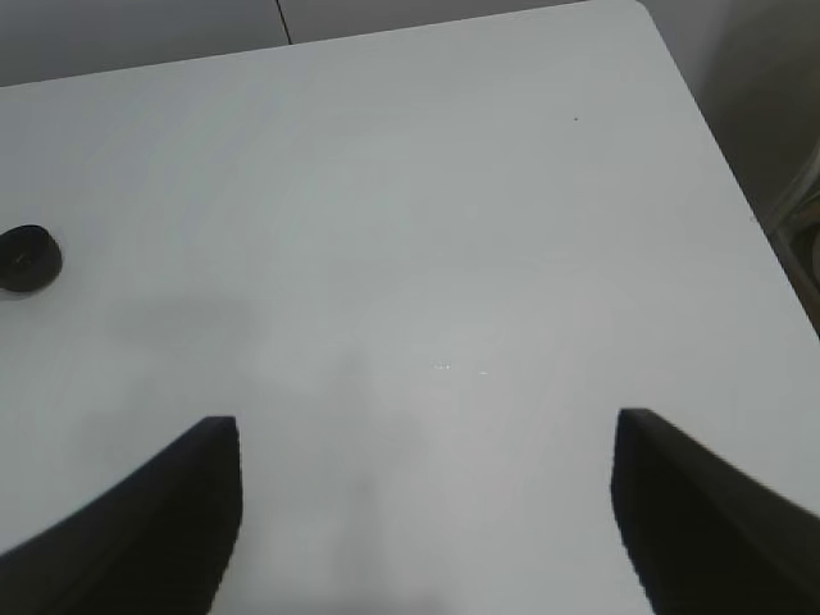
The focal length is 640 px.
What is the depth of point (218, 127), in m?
0.529
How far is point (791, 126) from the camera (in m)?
0.828
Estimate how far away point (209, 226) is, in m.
0.467
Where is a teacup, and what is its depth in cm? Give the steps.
Location: (26, 256)
Edge pixels: (31, 224), (31, 294)
Size in the image = 294 - 224 = 70 px
Real size ~ 5.0 cm
Depth = focal length * real size / size in the image = 640 * 5.0 / 70 = 45.7 cm
